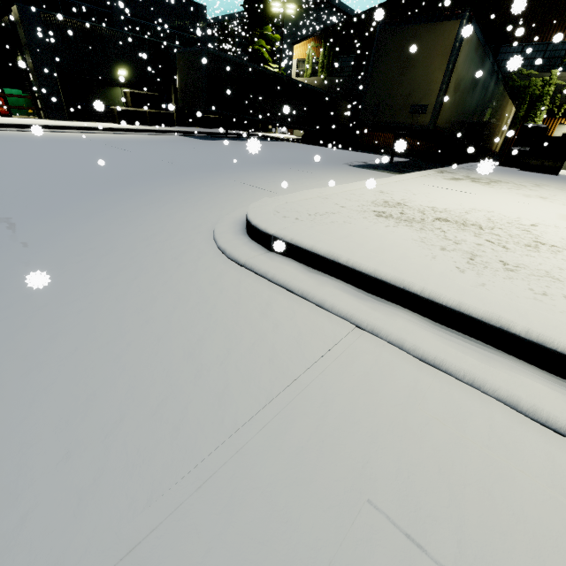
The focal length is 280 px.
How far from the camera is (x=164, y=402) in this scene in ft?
4.72

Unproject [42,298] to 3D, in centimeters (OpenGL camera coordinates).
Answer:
(-181, -12, -212)

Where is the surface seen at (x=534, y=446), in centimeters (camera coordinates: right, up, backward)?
(124, -80, -139)

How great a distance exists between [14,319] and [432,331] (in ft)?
9.37

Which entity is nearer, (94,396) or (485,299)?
(94,396)

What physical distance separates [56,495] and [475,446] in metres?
1.81

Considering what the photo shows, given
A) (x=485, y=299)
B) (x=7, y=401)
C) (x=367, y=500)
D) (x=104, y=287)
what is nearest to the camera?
(x=367, y=500)

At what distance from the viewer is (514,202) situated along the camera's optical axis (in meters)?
5.50

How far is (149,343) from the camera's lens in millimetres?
1798

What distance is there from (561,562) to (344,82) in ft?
99.1

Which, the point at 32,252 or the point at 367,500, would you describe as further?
the point at 32,252

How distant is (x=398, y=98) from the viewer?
9.12 metres

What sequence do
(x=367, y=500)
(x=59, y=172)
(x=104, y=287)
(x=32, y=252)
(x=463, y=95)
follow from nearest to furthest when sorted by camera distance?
(x=367, y=500)
(x=104, y=287)
(x=32, y=252)
(x=59, y=172)
(x=463, y=95)

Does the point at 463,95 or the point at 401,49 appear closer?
the point at 401,49

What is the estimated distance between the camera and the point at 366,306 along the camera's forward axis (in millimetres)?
2234

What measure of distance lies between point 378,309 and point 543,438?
1.13m

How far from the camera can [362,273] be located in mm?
2393

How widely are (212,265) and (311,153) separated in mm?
13258

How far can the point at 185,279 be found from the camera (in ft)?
8.32

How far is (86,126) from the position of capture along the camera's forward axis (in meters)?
14.3

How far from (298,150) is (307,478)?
625 inches

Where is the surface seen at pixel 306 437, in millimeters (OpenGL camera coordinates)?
(110, -727, -1334)

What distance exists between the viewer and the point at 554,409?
1494mm
